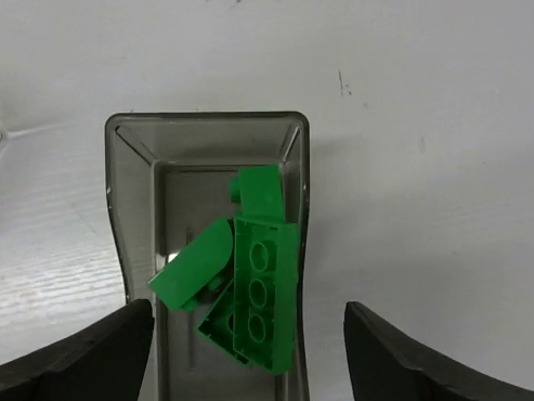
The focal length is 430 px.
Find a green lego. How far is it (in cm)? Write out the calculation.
Position in the image: (199, 262)
Endpoints: (163, 301), (232, 237)
Apparent size = sqrt((232 - 163)^2 + (301 - 237)^2) = 94 px
Actual size: about 4.1 cm
Distance = focal length * actual size / apparent size = 430 * 4.1 / 94 = 18.8 cm
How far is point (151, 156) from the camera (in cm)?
21.1
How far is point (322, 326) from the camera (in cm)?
23.2
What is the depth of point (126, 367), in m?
0.13
